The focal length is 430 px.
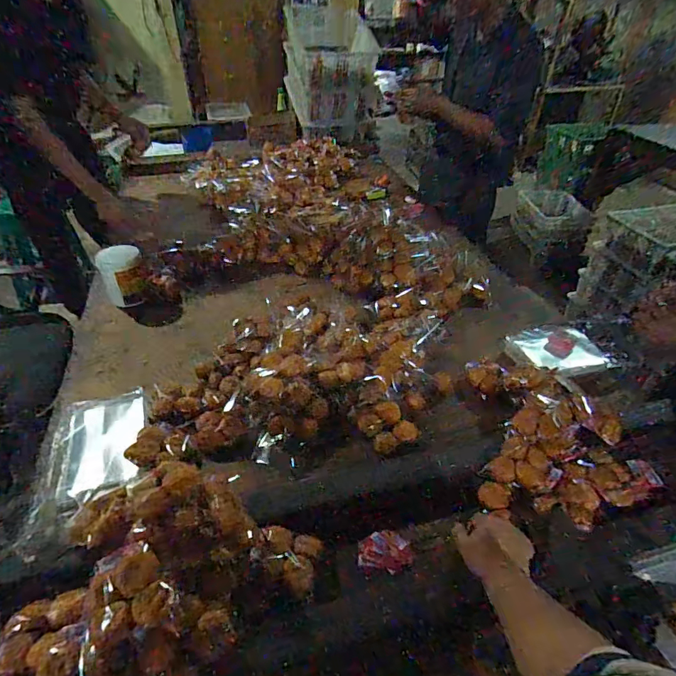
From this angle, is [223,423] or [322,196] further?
[322,196]

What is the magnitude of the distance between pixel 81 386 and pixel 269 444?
457 mm

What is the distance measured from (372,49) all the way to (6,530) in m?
2.210

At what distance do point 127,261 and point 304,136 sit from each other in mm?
1306

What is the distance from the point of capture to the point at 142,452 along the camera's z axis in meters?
0.749

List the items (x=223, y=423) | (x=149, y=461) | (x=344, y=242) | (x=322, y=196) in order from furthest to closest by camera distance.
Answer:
(x=322, y=196)
(x=344, y=242)
(x=223, y=423)
(x=149, y=461)

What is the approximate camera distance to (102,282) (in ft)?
3.787

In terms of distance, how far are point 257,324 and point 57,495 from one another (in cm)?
50.5

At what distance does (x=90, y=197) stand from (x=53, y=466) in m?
0.913

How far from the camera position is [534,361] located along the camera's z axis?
3.055 feet

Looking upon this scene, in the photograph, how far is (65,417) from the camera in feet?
2.658

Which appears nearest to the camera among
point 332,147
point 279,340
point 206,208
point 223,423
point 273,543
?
point 273,543

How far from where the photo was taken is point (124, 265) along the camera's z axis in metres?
1.161

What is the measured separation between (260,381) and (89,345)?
1.595 ft

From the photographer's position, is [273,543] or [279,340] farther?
[279,340]

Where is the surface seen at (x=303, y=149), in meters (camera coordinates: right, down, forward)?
(-0.155, -0.852, 1.958)

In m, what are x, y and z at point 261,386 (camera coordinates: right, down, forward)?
(-0.150, 0.095, 0.855)

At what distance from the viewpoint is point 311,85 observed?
2.103 meters

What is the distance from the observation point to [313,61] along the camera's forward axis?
2.078 meters

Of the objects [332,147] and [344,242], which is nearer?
[344,242]

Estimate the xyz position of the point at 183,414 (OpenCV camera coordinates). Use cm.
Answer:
(-29.7, 14.6, 83.7)

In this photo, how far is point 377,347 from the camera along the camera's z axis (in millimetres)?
982

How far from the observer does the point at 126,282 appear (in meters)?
1.177
